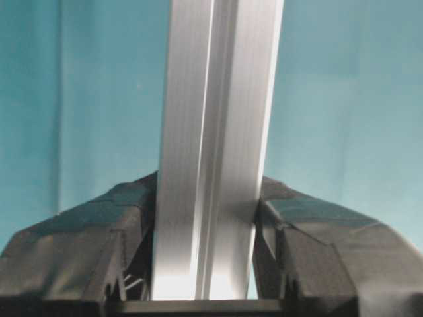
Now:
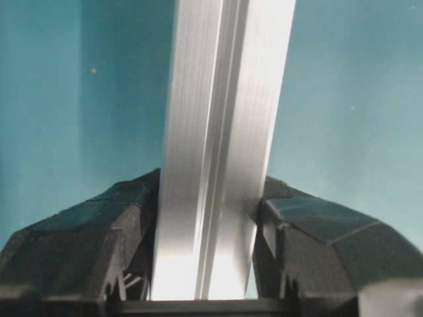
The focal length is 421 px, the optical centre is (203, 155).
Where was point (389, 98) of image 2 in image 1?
[301, 97]
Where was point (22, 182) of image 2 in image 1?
[107, 148]
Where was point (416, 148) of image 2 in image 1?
[319, 124]
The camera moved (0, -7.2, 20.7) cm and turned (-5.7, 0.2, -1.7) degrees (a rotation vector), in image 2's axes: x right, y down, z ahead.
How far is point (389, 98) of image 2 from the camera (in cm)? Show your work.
In image 1: (301, 97)
Lens distortion: small
Corrected for the turn = (301, 97) rotated by (5.7, -0.2, 1.7) degrees = (304, 57)
Shift in x = 304 − 389 = -85 px
Pixels from centre = 304 − 203 = 101 px
Depth = (focal length × move right − pixels from centre × move ahead) ÷ shift = (421 × 0 − 101 × 20.7) ÷ (-85) = (0 − 2090.7) ÷ (-85) = -2090.7 ÷ (-85) = 24.6 cm
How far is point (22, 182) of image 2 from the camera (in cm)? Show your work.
In image 1: (107, 148)
Lens distortion: small
Corrected for the turn = (107, 148) rotated by (5.7, -0.2, 1.7) degrees = (106, 103)
Shift in x = 106 − 22 = 84 px
Pixels from centre = 106 − 203 = -97 px
Depth = (focal length × move right − pixels from centre × move ahead) ÷ shift = (421 × 0 − (-97) × 20.7) ÷ 84 = (0 − (-2007.9)) ÷ 84 = 2007.9 ÷ 84 = 23.9 cm
